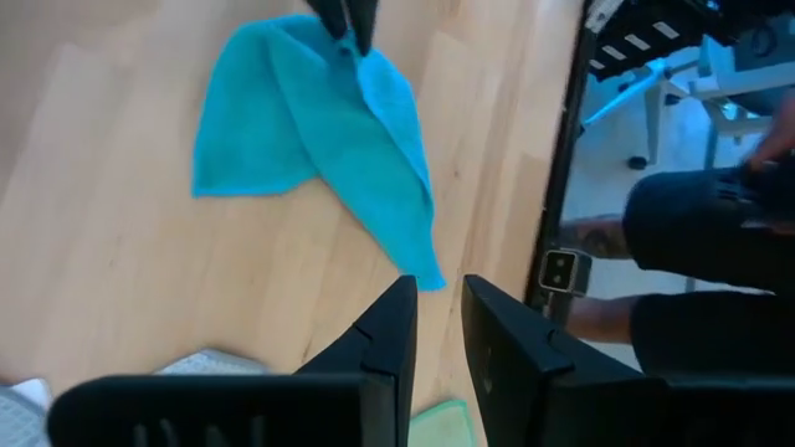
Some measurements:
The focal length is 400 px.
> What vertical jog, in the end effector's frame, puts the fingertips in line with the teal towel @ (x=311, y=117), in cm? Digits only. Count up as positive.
2.5
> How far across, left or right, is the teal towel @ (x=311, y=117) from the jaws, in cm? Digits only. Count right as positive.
-9.3
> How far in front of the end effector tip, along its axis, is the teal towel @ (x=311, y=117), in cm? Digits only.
27.7
